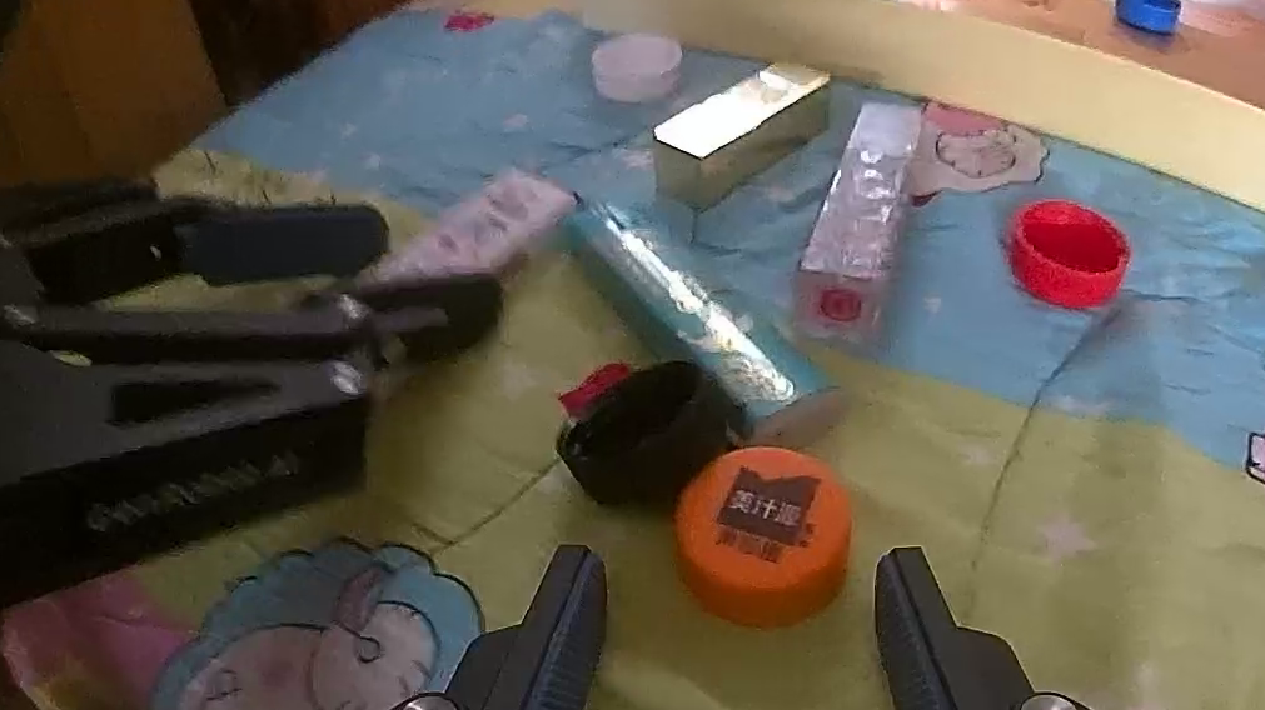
From the camera's view, which of right or left makes the statement 'the red cap @ 1070,258 lies to the ___ of the orange cap @ 763,523' untrue?
Answer:
left
If you rotated the image a full 360 degrees, which side of the orange cap @ 763,523 would the red cap @ 1070,258 be on, right or left?
Answer:
right
If I tell someone to run a cable straight from the camera to one object, which needs less cable, the orange cap @ 763,523 or the red cap @ 1070,258?
Answer:
the orange cap
Suppose the white cap @ 632,65 were placed in the orange cap @ 763,523's spot. Would it appear larger in the camera image than it does now?
Answer:
yes
